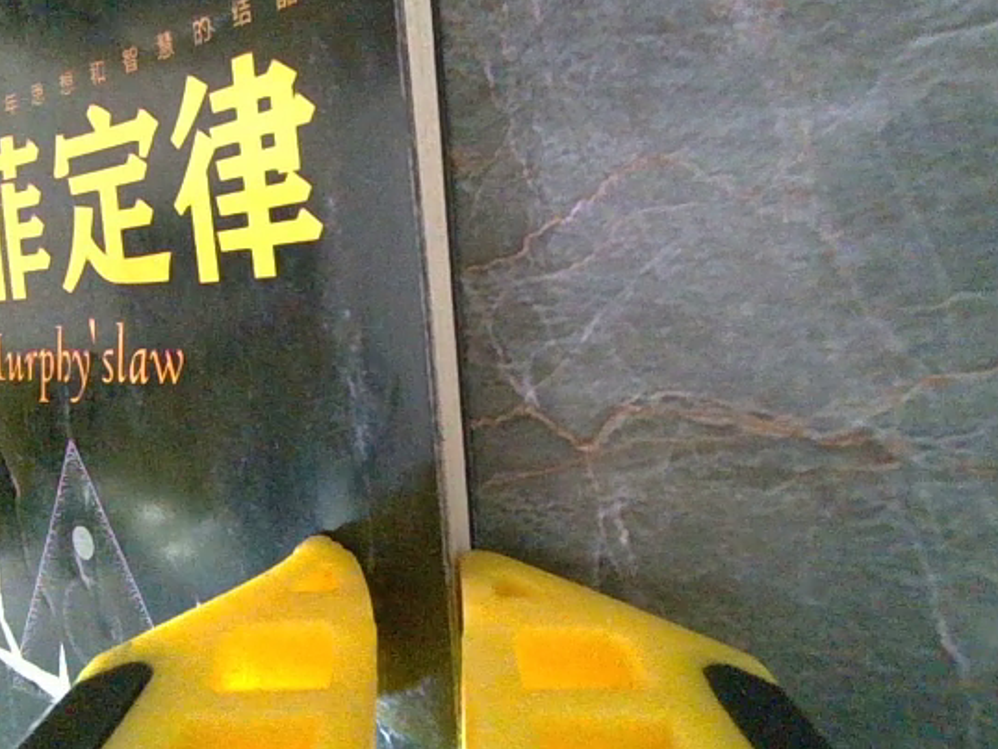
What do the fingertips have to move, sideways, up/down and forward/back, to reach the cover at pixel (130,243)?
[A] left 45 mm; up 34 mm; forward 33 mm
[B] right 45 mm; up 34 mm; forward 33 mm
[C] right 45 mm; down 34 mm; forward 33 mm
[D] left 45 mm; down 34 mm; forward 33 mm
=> [A] left 45 mm; up 34 mm; forward 33 mm
